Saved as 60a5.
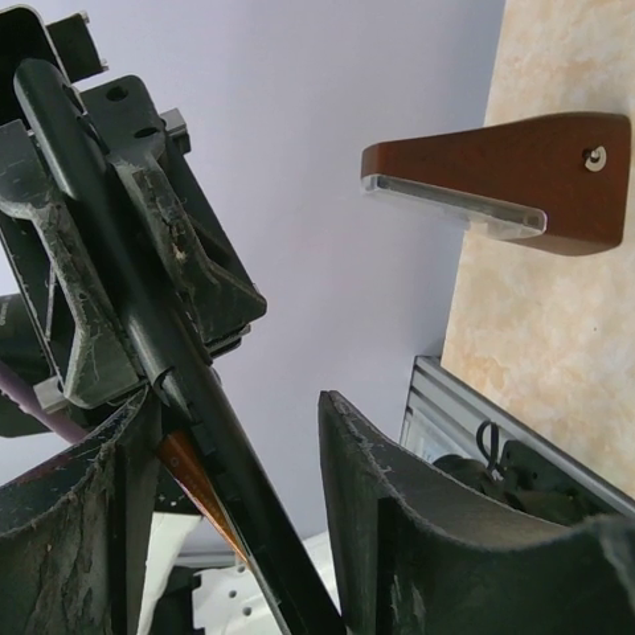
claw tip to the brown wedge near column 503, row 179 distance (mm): 362
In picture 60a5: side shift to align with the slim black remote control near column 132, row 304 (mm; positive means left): +23
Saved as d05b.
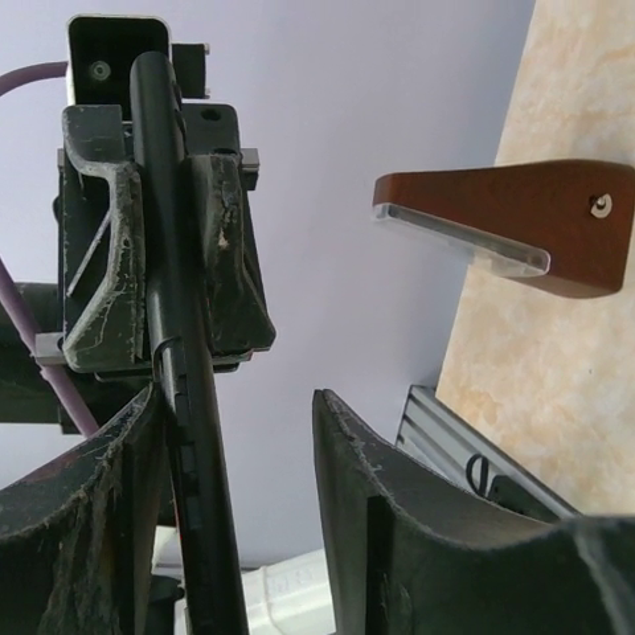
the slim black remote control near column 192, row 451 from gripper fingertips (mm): 34
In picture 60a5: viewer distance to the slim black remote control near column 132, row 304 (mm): 126
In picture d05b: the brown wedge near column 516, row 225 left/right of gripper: right
